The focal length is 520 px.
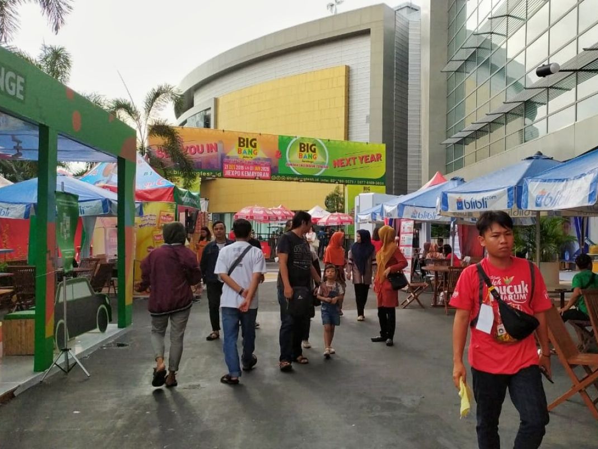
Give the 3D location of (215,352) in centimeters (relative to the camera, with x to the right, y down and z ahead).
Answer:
(-111, 170, 688)

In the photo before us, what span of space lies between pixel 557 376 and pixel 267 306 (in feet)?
22.2

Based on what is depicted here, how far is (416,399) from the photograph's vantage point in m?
4.88

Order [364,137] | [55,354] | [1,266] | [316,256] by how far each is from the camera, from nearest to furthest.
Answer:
[55,354]
[316,256]
[1,266]
[364,137]

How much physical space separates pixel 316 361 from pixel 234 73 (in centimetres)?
5239

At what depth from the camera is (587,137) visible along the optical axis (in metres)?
12.0

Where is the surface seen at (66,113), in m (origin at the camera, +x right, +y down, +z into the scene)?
(-2.88, -1.37, 6.49)

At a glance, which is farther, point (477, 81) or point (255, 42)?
point (255, 42)

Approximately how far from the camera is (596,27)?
12351 millimetres

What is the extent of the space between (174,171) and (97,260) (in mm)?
9934

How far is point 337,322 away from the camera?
6.63 meters

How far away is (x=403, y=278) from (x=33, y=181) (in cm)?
784

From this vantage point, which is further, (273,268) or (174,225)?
(273,268)

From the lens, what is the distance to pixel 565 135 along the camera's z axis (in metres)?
13.0

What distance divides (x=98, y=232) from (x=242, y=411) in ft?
45.5

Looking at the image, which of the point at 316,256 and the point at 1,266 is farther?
the point at 1,266

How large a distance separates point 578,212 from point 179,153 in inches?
598

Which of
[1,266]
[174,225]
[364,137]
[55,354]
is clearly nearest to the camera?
[174,225]

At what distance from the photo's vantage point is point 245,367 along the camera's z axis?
233 inches

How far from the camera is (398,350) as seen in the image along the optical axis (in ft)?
22.9

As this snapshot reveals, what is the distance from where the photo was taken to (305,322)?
251 inches

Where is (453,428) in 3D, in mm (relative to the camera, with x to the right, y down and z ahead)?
(1248, 1649, 4147)

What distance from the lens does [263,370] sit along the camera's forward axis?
598 cm
